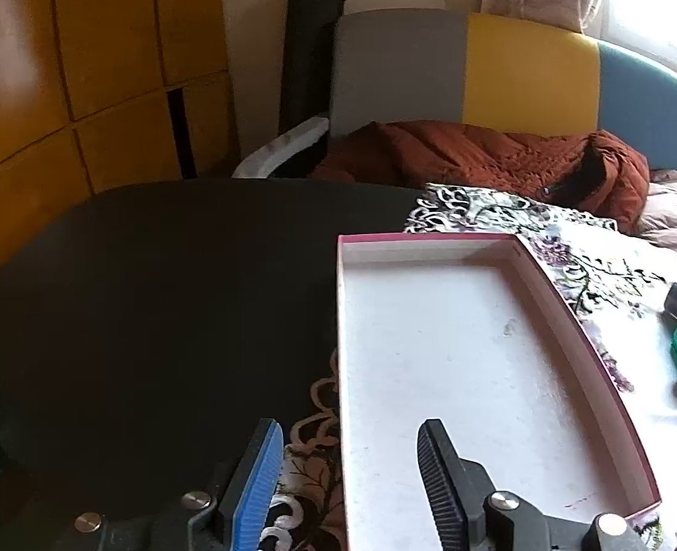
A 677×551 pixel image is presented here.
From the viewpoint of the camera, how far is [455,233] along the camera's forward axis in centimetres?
35.6

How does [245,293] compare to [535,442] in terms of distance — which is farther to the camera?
[245,293]

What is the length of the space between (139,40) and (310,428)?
1110 millimetres

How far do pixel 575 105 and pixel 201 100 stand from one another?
113.9 centimetres

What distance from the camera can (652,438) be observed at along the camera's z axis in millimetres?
184

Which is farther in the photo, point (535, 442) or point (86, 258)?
point (86, 258)

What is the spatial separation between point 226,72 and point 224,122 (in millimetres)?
207

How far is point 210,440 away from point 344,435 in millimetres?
96

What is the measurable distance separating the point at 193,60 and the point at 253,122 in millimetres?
376

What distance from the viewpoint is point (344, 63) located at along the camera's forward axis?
939mm

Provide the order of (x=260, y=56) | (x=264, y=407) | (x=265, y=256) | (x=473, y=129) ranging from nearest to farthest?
1. (x=264, y=407)
2. (x=265, y=256)
3. (x=473, y=129)
4. (x=260, y=56)

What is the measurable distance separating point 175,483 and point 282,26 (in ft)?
4.61

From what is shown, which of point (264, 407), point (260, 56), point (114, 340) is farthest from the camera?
point (260, 56)

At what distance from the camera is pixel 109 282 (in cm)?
37.9

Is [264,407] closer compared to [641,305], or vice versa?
[264,407]

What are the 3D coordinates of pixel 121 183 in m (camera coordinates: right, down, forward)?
(-0.584, -0.267, 0.883)

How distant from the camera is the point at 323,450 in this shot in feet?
0.69

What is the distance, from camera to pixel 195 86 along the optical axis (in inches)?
43.09

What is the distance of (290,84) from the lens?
3.494ft

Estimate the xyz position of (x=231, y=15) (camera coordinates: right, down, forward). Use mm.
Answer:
(-401, -1001, 1138)

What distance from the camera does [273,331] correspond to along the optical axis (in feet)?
0.98

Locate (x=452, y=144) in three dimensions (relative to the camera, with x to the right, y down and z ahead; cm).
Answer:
(23.9, -28.6, 75.3)

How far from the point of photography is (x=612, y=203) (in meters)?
0.58
